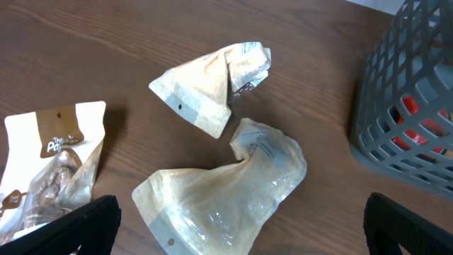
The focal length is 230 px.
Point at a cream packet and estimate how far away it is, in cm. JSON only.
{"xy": [207, 209], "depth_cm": 26.0}
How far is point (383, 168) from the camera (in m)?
0.318
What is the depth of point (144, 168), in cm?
31.5
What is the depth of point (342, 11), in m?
0.505
